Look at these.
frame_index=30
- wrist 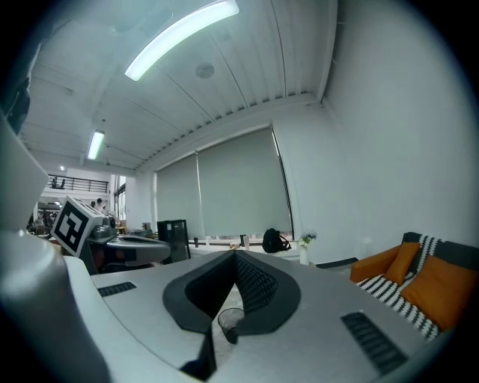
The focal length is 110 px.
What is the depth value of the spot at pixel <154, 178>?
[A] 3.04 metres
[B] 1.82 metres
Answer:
A
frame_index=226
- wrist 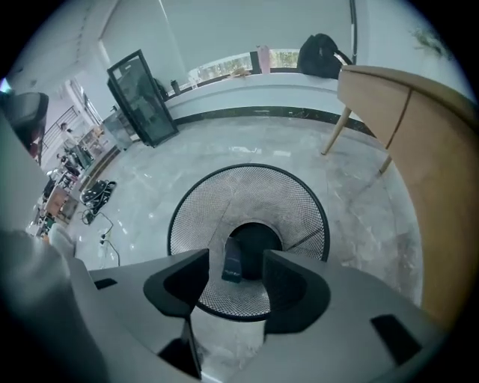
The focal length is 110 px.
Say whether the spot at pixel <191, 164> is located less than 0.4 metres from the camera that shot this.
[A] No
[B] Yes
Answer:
A
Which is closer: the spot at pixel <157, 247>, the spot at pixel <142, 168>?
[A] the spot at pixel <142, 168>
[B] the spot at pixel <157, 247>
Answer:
B
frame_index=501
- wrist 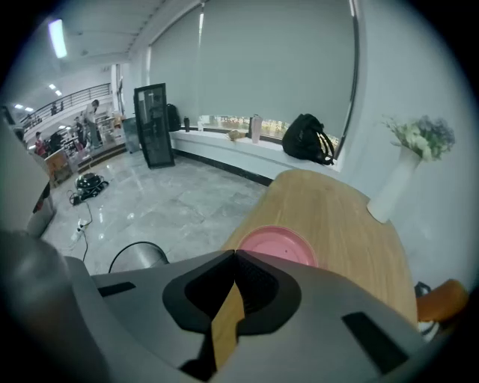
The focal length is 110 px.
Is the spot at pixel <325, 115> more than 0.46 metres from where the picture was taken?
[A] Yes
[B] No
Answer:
A
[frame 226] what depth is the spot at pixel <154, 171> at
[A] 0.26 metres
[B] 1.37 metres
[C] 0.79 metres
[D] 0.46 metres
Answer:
C
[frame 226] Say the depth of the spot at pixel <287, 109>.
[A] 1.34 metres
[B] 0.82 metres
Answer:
B
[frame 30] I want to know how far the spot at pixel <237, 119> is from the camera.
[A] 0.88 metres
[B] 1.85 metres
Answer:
B
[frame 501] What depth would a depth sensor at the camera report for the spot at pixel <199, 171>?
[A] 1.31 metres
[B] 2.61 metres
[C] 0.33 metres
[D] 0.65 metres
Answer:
A
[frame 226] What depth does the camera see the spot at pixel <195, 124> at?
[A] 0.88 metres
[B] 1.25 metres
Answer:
B
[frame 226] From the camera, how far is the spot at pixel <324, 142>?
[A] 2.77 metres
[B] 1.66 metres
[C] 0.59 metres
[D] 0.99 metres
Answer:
C
